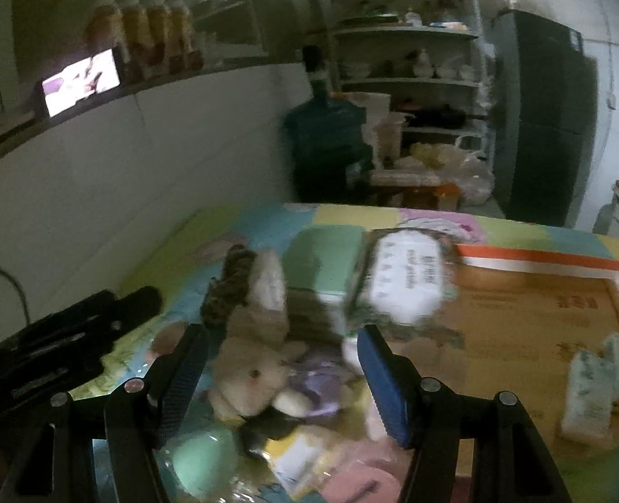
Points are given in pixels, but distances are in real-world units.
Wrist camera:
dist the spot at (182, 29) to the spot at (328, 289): 0.573 m
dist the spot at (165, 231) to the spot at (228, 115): 0.336 m
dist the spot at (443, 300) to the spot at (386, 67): 1.911 m
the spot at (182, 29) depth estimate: 0.389 m
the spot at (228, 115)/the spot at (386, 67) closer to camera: The spot at (228, 115)
